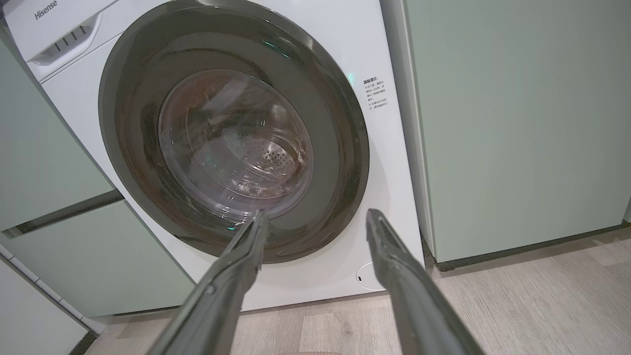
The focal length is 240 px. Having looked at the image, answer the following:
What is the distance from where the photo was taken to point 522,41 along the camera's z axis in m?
0.36

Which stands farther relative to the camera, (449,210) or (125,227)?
(125,227)

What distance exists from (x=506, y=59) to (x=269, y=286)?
699 mm

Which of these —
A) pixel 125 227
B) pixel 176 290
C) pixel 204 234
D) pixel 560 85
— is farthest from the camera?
pixel 176 290

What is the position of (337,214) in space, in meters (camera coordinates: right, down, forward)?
(0.048, 0.073, 0.472)

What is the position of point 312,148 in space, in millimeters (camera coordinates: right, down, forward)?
(-1, -51, 432)

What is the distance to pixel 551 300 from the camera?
48.8 centimetres

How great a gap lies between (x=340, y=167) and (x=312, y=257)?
26.2 centimetres

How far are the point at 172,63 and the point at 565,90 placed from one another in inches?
25.77

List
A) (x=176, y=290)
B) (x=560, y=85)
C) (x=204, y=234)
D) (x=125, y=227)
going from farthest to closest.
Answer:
(x=176, y=290) → (x=125, y=227) → (x=204, y=234) → (x=560, y=85)

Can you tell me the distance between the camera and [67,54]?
40.4 cm

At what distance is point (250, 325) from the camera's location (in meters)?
0.70

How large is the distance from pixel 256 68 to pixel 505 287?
71.3cm

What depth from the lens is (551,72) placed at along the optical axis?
1.229 ft

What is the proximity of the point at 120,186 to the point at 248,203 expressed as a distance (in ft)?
0.93

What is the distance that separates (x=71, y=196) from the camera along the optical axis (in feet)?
1.83

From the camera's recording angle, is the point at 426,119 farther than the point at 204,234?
No

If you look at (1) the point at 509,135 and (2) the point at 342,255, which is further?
(2) the point at 342,255

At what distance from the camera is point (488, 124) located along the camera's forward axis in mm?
417

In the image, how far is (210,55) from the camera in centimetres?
37.3

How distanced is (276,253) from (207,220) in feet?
0.56

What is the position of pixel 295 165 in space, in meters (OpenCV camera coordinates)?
(-0.035, -0.022, 0.479)

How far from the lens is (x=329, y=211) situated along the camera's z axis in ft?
1.55
